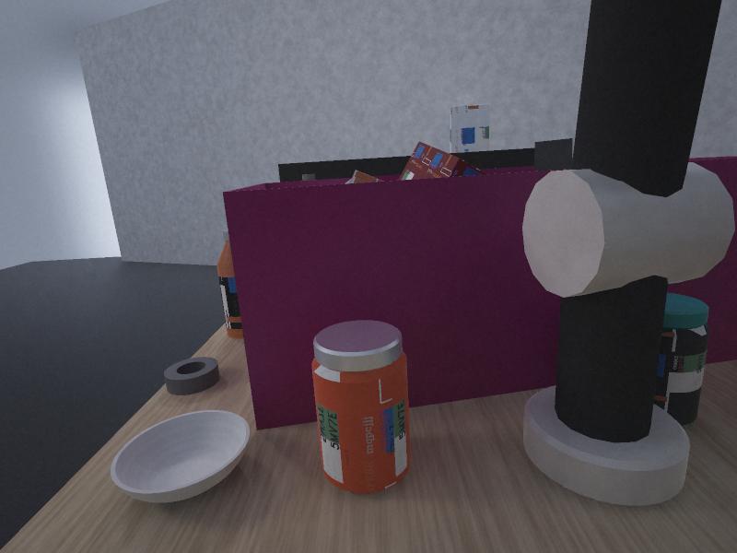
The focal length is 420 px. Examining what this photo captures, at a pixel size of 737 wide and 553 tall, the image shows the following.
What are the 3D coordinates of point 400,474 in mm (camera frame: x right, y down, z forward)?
(23, 146, 308)

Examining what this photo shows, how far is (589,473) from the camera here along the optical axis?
28.1cm

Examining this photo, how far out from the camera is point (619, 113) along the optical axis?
0.241 metres

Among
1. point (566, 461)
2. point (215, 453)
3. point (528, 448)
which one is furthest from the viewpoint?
point (215, 453)

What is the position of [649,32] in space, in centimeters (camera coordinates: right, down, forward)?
(15.0, -13.0, 22.2)

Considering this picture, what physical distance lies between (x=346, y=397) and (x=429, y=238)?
0.165 m

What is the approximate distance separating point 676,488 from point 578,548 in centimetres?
8.9

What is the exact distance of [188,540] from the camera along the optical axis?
10.84 inches

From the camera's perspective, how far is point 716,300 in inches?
17.42

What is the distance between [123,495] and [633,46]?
453 mm

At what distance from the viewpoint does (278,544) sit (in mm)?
268

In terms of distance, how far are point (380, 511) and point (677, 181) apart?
0.285m

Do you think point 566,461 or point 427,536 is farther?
point 566,461

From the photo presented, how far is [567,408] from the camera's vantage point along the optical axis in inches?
12.22

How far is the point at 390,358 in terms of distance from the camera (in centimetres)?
28.6

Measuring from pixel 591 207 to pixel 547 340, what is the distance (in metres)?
0.211

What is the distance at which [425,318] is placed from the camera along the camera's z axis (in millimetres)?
392

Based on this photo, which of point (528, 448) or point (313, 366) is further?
point (528, 448)

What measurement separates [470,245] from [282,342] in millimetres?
193

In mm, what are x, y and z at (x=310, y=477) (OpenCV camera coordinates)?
(-45, 157, 325)

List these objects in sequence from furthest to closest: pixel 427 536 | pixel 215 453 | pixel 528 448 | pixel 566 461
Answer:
1. pixel 215 453
2. pixel 528 448
3. pixel 566 461
4. pixel 427 536

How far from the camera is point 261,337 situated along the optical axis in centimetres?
37.1
